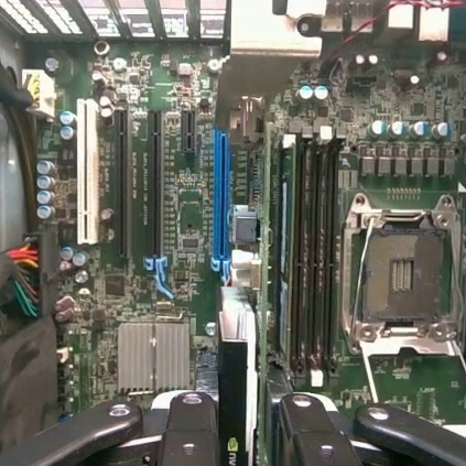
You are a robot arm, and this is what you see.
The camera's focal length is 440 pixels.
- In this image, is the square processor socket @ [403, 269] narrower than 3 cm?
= Nope
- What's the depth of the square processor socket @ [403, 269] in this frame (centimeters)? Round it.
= 28
